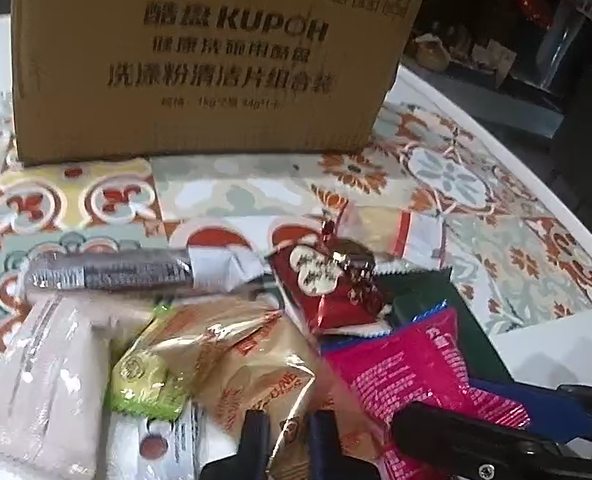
> Which one is closer up, the fortune biscuit pack located at (254, 362) or the point at (18, 212)?
The fortune biscuit pack located at (254, 362)
> What is the depth value of the point at (460, 364)? In m, please.
Roughly 0.148 m
> Range to the point at (289, 42)? In m, please.
Roughly 0.240 m
> Next: depth of the point at (362, 142) minus depth of the point at (41, 136). In m, please.
Roughly 0.102 m
> Please give distance of the fortune biscuit pack located at (254, 362) from the point at (18, 212). In m, please.
Roughly 0.155 m
> Find the distance between the point at (64, 93) and the camera. In m, please.
Roughly 0.206 m
> Would you say the point at (94, 25) lies more than 0.1 m from where the camera is? Answer yes or no.
Yes
